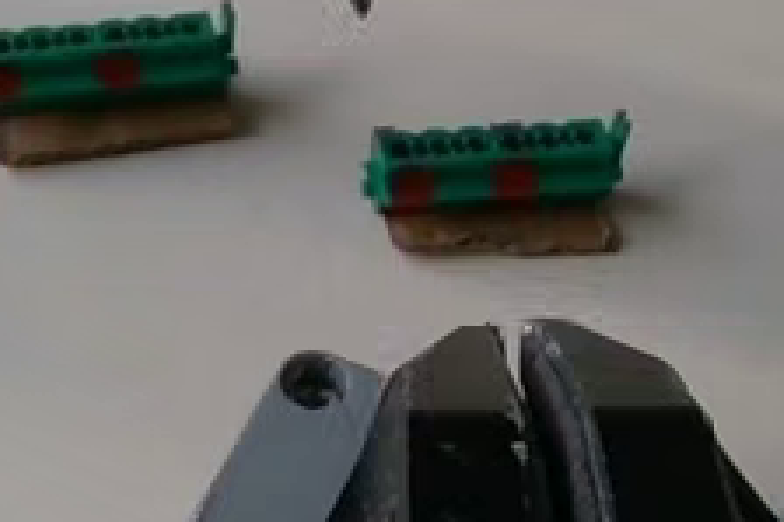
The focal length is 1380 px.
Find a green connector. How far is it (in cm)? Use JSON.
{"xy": [162, 57], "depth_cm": 24.5}
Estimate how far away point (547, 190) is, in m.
0.244
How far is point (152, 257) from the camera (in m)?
0.231
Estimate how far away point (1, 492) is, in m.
0.195
